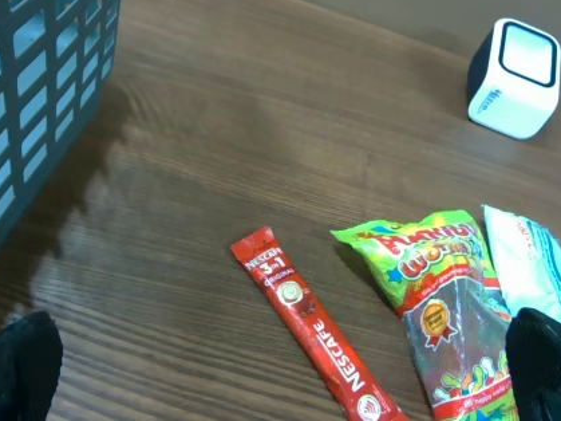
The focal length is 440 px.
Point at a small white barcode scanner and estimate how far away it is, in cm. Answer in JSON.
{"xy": [516, 66], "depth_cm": 49.6}
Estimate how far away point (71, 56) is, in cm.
25.7
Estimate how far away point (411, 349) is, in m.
0.300
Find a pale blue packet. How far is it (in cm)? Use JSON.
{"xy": [540, 287], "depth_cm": 32.6}
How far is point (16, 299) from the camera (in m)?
0.257
